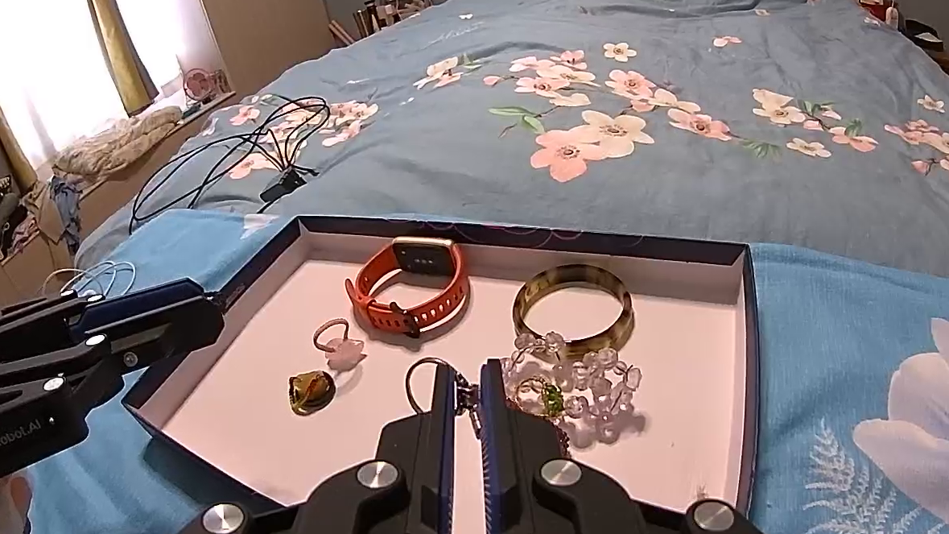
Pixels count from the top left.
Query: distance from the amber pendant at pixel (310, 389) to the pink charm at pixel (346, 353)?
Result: Roughly 3.0 centimetres
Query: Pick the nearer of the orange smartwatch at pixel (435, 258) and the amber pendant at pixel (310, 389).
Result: The amber pendant
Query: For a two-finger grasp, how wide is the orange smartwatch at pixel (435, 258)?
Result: Roughly 6.7 centimetres
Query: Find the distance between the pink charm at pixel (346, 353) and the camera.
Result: Roughly 25.9 centimetres
